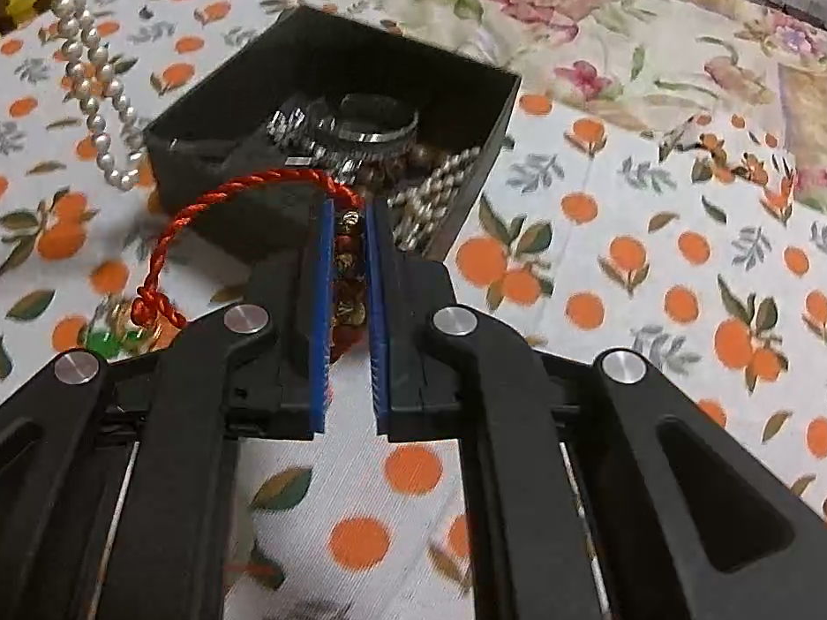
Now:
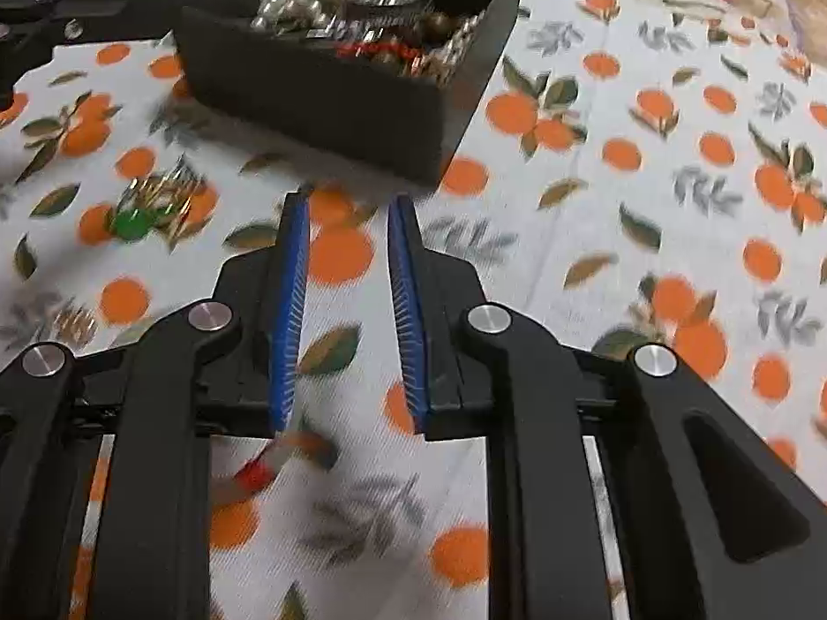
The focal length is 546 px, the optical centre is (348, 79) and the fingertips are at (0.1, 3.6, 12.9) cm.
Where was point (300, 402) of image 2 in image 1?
[253, 532]
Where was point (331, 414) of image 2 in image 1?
[280, 544]
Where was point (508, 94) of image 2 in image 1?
[481, 239]
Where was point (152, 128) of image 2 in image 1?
[126, 241]
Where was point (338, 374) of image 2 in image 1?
[289, 509]
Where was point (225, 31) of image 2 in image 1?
[197, 170]
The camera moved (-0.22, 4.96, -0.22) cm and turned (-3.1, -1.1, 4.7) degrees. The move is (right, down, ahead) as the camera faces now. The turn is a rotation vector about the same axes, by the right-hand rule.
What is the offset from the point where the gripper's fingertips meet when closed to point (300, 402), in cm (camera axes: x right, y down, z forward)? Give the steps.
Match in image 1: (253, 532)
Lens distortion: too large to triangulate
Depth by eye ≈ 15.0 cm
Right of the camera ≈ -1.5 cm
Down from the camera ≈ 10.2 cm
From the fingertips = (right, down, depth) - fingertips = (-1.5, 10.2, 15.0) - (0.1, 3.6, 12.9) = (-1.6, 6.6, 2.1) cm
Between the fingers? no
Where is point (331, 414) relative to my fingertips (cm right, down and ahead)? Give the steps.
Match in image 1: (280, 544)
Lens distortion: too large to triangulate
Depth by eye ≈ 14.7 cm
Right of the camera ≈ -0.5 cm
Down from the camera ≈ 10.5 cm
From the fingertips = (right, down, depth) - fingertips = (-0.5, 10.5, 14.7) - (0.1, 3.6, 12.9) = (-0.6, 6.9, 1.8) cm
Between the fingers? no
